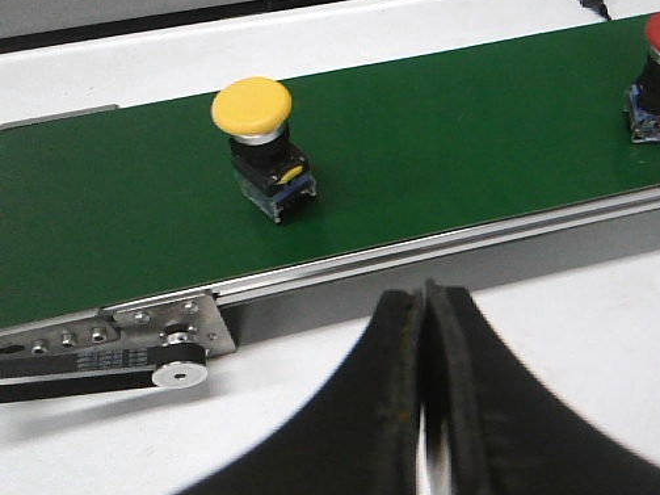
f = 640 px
(1) How broad is the yellow button at (x=255, y=104)?
Solution: 38 millimetres
(2) The yellow button at (x=255, y=104) — depth?
Solution: 318 millimetres
